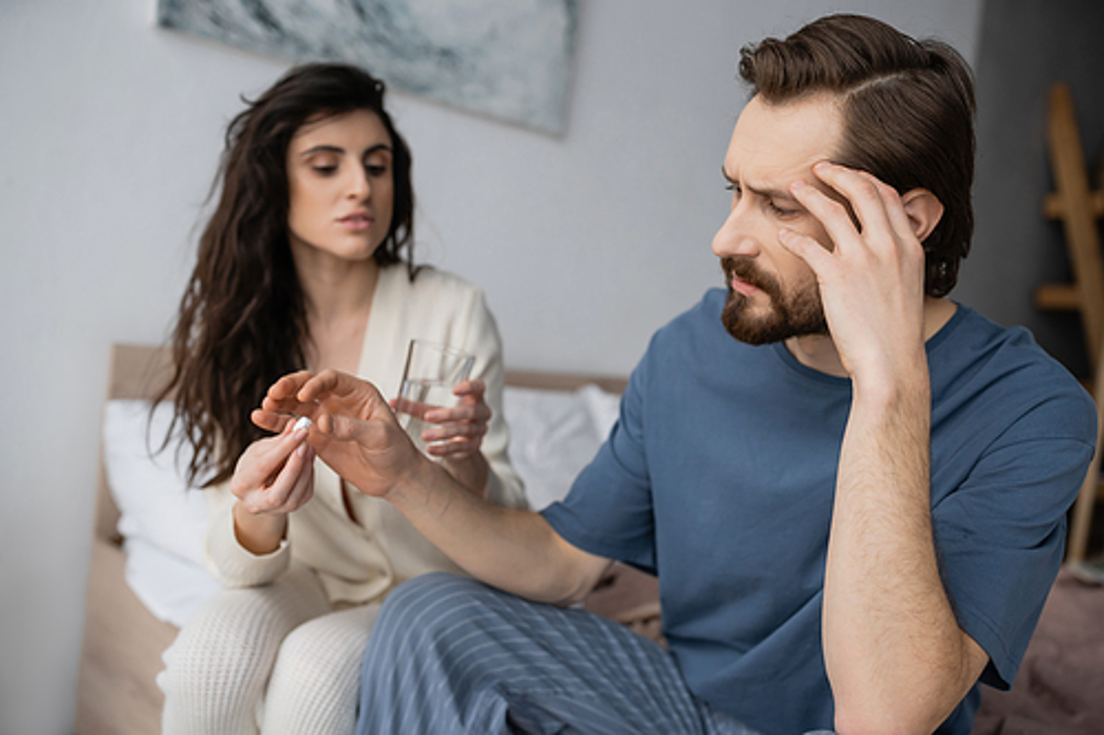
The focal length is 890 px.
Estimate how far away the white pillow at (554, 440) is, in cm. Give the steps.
Opposite edges: (540, 390), (540, 510)
Real span ~ 29.0 cm
Span in the image = 510 - 390 = 120 px
Depth = focal length * real span / span in the image = 890 * 29.0 / 120 = 215.1 cm
